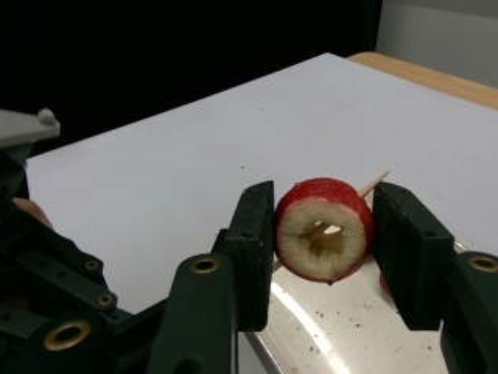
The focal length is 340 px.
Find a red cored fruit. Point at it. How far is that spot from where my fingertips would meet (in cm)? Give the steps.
Where the fingertips would meet: at (321, 206), depth: about 11.2 cm
Red cored fruit: at (324, 218), depth: about 8.3 cm
Forward = object depth - fingertip depth = 8.3 - 11.2 = -2.9 cm
Right of the fingertips: about -0.2 cm
Down from the fingertips: about 0.1 cm
Total distance = sqrt(forward^2 + right^2 + down^2) = sqrt((-2.9)^2 + (-0.2)^2 + 0.1^2) = 2.9 cm
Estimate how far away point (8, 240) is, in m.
0.147
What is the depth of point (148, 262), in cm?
28.6
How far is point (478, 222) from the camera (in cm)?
27.7
